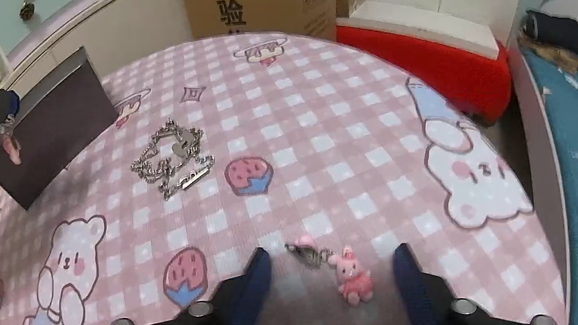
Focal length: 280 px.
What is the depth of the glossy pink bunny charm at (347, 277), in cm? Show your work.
Physical size: about 1.3 cm
Edge pixels: (338, 281), (365, 270)
Apparent size = sqrt((365 - 338)^2 + (281 - 270)^2) = 29 px
Distance = focal length * physical size / apparent size = 280 * 1.3 / 29 = 12.6 cm
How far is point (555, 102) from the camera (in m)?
0.655
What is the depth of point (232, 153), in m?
0.166
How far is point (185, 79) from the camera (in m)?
0.225
